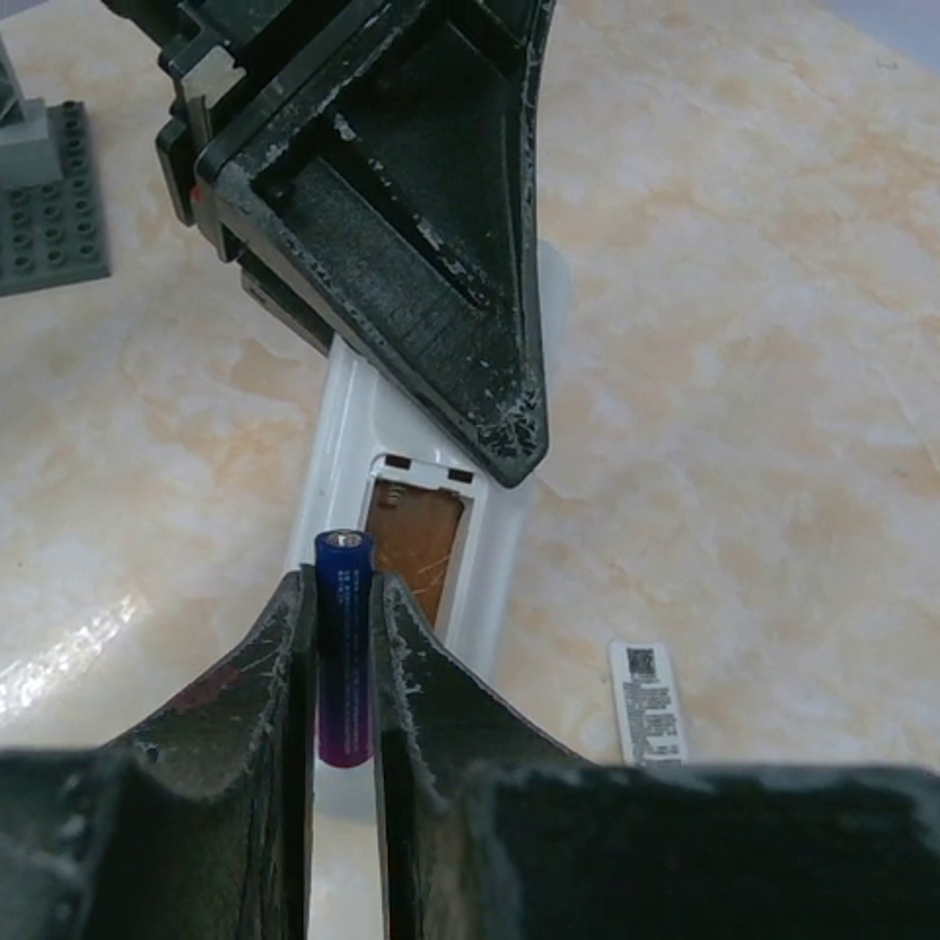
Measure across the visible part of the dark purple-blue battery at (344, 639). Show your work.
Actual size ≈ 3.8 cm
Edges: (344, 531), (344, 766)
Apparent size = 766 − 531 = 235 px
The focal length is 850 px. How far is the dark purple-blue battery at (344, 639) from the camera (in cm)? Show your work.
Distance from the camera = focal length × actual size ÷ apparent size = 850 × 3.8 ÷ 235 = 13.7 cm
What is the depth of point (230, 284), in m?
0.427
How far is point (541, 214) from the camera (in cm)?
45.6
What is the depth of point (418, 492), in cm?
17.6
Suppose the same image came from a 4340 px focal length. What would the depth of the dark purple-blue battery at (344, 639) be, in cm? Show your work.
Distance from the camera = focal length × actual size ÷ apparent size = 4340 × 3.8 ÷ 235 = 70.2 cm
